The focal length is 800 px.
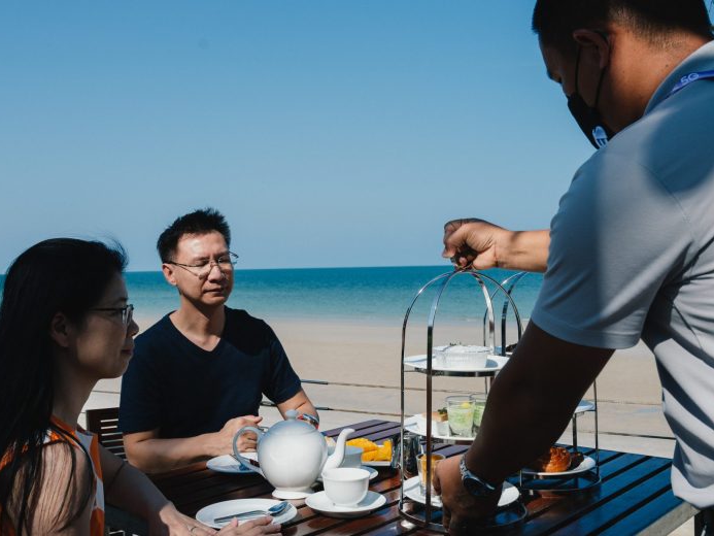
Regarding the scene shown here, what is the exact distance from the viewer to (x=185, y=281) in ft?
10.8

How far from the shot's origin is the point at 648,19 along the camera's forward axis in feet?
4.07

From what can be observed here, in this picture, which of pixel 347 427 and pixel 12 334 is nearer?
pixel 12 334

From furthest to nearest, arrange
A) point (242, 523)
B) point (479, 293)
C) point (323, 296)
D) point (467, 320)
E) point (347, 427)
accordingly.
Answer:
point (323, 296), point (479, 293), point (467, 320), point (347, 427), point (242, 523)

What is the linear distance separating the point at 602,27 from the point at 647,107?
15cm

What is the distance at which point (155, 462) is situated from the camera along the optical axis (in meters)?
2.86

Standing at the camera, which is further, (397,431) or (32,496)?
(397,431)

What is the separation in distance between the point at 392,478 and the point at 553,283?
1.41 meters

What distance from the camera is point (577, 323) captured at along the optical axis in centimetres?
111

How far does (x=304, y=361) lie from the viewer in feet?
54.6

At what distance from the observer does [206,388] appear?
3.24 metres

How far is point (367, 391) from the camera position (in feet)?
34.9

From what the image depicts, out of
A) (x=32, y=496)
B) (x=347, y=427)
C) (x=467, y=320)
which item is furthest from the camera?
(x=467, y=320)

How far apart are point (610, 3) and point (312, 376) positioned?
1282 centimetres

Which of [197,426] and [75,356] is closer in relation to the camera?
[75,356]

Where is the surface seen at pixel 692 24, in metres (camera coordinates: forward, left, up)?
(1.25, -0.52, 0.38)

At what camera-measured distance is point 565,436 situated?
624cm

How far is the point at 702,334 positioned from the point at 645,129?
0.29m

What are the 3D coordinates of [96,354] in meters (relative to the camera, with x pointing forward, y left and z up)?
(1.64, 0.54, -0.18)

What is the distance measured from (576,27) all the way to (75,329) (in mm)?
1103

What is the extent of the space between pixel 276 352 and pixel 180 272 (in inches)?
21.8

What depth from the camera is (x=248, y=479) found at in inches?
95.1

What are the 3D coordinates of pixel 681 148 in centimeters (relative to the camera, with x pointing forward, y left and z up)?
(104, -42, 15)
